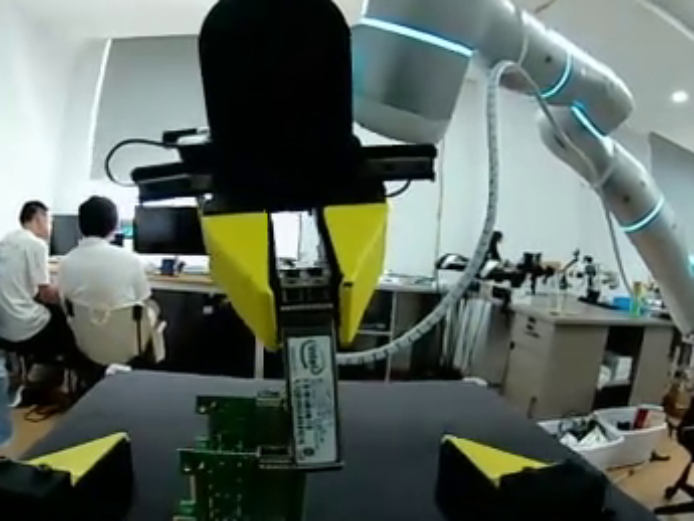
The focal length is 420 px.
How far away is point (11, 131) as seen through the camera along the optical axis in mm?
2088

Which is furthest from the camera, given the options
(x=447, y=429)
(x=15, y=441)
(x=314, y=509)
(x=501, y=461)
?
(x=15, y=441)

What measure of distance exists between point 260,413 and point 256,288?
0.466 ft

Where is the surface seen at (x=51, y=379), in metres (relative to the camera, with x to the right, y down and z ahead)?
(-1.766, 0.708, 2.026)

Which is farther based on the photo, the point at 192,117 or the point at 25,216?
the point at 192,117

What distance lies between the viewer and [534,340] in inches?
76.21

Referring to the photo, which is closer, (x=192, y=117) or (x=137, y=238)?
(x=137, y=238)

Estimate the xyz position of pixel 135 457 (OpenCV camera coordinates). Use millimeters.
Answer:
(-231, 221, 393)

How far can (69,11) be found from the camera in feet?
7.151

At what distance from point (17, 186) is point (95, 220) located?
1096 millimetres

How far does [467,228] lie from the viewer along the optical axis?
317.2 cm

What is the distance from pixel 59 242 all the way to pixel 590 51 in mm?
4336

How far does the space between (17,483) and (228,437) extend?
21.4 cm

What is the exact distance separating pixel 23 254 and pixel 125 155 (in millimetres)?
1279

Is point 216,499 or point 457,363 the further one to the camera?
point 457,363

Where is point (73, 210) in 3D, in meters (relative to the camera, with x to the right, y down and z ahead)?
(-2.091, -0.426, 2.770)

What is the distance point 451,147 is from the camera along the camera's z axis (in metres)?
3.165

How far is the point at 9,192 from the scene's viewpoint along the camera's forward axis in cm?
214.8

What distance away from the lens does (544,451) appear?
48.7 centimetres

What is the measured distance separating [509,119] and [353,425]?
3262mm

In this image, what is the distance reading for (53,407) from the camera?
1.818m

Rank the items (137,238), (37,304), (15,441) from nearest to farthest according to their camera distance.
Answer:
(15,441), (37,304), (137,238)

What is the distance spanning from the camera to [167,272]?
2.500m
